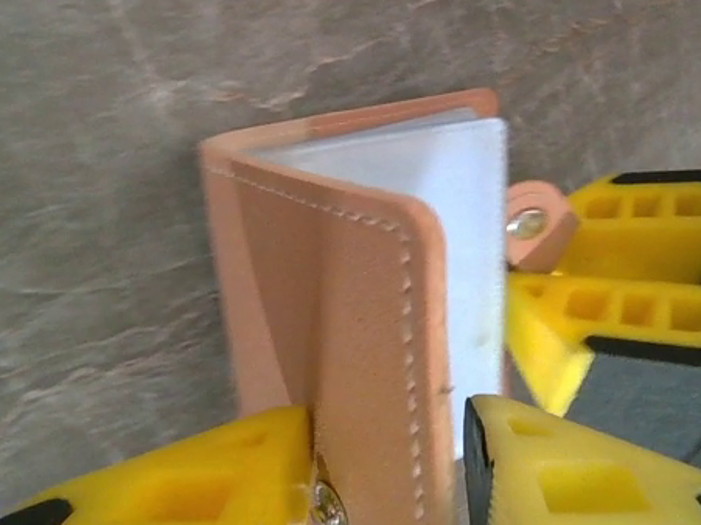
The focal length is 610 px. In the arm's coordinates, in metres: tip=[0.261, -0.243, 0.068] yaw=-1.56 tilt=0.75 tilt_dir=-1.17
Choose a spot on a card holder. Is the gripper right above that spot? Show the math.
Card holder: at (358, 221)
Spot straight below the gripper: (272, 351)
Offset right in the image ≈ -0.009 m, ignoring height (the point only appears right of the landing spot because of the viewpoint)
Offset up in the image ≈ 0.034 m
Image right, in the arm's axes = (cos(yaw), sin(yaw)) = (cos(-1.56), sin(-1.56)) = (0.011, -1.000)
Image up, in the arm's axes = (-sin(yaw), cos(yaw)) = (1.000, 0.011)
Move = offset right × image right + offset up × image up = -0.009 × (0.011, -1.000) + 0.034 × (1.000, 0.011) = (0.034, 0.009) m
Target = tip + move = (0.261, -0.243) + (0.034, 0.009) = (0.295, -0.234) m
Distance to move = √(0.034² + 0.009²) = 0.035 m
Lined up (within 0.02 m)? 0.035 ≥ 0.02, so no
